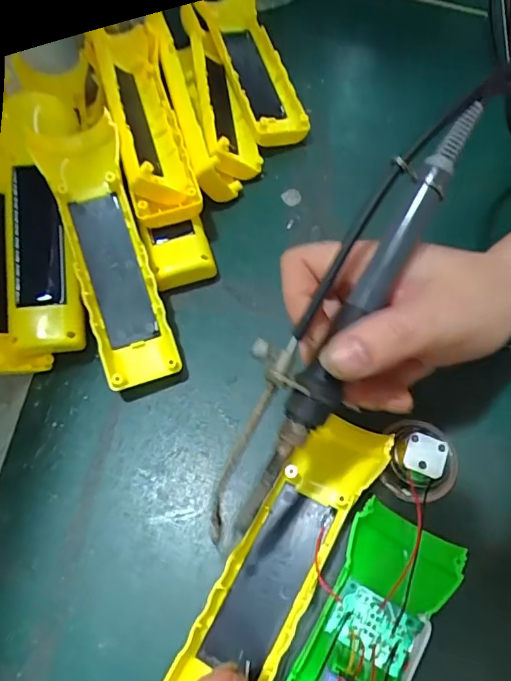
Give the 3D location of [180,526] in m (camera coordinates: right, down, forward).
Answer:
(-0.041, 0.101, 0.276)

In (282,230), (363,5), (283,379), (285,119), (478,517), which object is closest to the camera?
(283,379)

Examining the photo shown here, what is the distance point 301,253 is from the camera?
0.731 feet

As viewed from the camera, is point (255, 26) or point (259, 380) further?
point (255, 26)

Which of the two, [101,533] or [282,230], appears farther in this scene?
[282,230]

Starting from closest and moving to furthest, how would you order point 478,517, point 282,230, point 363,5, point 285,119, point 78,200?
point 478,517, point 78,200, point 282,230, point 285,119, point 363,5

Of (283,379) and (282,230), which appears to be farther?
(282,230)

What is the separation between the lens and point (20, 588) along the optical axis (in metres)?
0.266

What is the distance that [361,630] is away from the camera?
0.746 ft

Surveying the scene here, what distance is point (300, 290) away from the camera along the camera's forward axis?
0.219 meters

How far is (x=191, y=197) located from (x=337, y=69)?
0.394 metres

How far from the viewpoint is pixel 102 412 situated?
302 mm

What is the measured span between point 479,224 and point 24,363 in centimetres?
32.6

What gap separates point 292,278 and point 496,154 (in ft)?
0.620

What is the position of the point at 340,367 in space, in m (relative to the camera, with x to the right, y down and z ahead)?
(0.033, 0.010, 0.195)

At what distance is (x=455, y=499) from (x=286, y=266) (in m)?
0.161

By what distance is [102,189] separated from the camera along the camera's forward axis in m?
0.314

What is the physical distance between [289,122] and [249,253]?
4.73 inches

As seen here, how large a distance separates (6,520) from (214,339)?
0.154m

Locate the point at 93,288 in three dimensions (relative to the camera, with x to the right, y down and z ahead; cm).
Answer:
(-9.8, -3.2, 30.8)

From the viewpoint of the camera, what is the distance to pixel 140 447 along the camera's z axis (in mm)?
292

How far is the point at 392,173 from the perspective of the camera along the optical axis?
8.15 inches

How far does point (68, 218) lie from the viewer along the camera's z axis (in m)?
0.303
